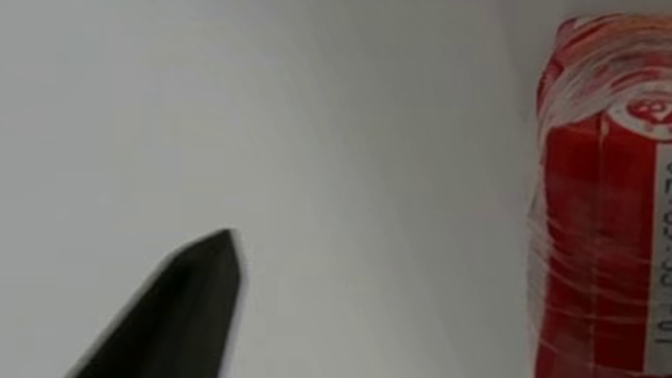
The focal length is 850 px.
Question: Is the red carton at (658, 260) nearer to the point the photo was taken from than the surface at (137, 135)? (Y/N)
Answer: Y.

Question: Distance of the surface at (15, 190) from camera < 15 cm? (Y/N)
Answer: N.

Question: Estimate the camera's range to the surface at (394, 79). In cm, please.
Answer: 18.3 cm.

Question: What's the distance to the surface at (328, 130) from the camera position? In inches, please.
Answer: 7.5 in.

